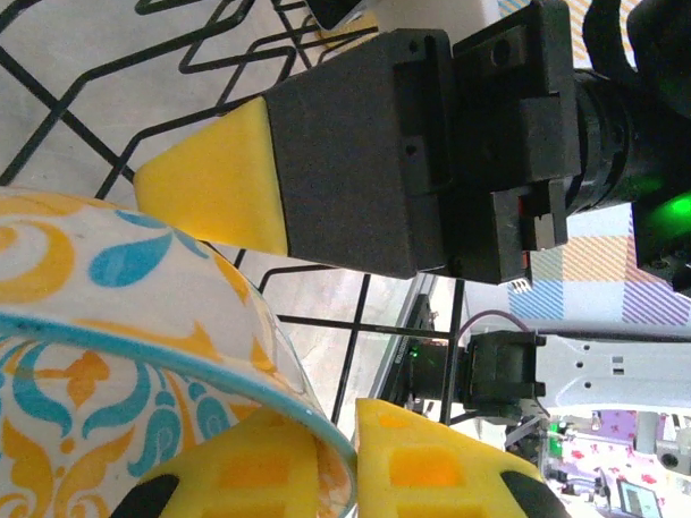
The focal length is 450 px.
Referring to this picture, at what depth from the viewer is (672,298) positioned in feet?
2.246

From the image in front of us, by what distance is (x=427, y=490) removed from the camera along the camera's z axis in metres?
0.059

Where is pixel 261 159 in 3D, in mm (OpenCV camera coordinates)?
(-18, -22, 97)

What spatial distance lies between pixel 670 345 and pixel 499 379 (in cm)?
14.5

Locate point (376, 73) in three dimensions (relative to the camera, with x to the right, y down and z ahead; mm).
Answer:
(7, -43, 101)

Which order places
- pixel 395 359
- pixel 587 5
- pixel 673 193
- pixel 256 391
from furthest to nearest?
pixel 587 5 > pixel 395 359 > pixel 673 193 > pixel 256 391

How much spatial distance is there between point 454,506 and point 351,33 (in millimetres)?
322

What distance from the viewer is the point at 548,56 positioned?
0.339 feet

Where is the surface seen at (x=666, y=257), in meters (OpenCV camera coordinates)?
(0.130, 0.000, 0.182)

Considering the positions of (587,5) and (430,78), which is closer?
(430,78)

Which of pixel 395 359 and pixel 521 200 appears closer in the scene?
pixel 521 200

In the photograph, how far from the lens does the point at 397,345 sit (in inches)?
19.26

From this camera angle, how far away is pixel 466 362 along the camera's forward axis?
1.544ft

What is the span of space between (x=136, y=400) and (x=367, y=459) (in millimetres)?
90

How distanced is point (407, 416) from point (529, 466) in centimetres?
2.2

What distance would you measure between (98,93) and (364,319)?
0.965 feet

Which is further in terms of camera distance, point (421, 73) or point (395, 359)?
point (395, 359)

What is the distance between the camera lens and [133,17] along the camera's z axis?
18.9 centimetres

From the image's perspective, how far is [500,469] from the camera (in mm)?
64

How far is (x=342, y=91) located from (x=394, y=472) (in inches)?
3.04

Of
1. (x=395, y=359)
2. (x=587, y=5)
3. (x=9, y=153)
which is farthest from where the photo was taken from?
(x=587, y=5)

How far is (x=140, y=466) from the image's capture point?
0.123 m

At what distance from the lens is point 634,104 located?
0.517 ft
